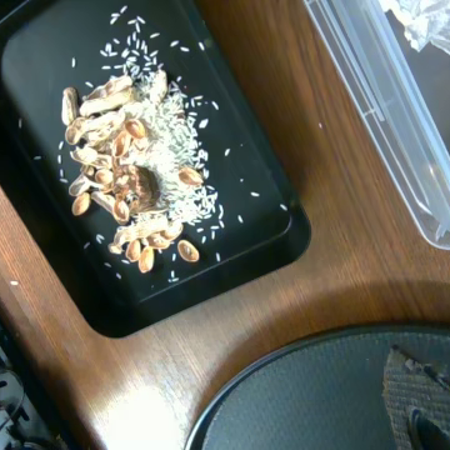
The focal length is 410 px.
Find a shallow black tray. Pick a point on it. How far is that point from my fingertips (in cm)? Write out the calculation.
Where the fingertips would meet: at (185, 369), depth ≈ 9.5 cm
Shallow black tray: at (1, 45), depth ≈ 31.2 cm
Ahead = object depth − fingertip depth = 31.2 − 9.5 = 21.7 cm
Right of the fingertips ≈ -14.5 cm
Down from the fingertips ≈ -17.3 cm
Total distance = √(ahead² + right² + down²) = √(21.7² + (-14.5)² + (-17.3)²) = 31.3 cm
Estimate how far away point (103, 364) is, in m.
0.380
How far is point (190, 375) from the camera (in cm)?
36.8
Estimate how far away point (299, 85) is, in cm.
28.9
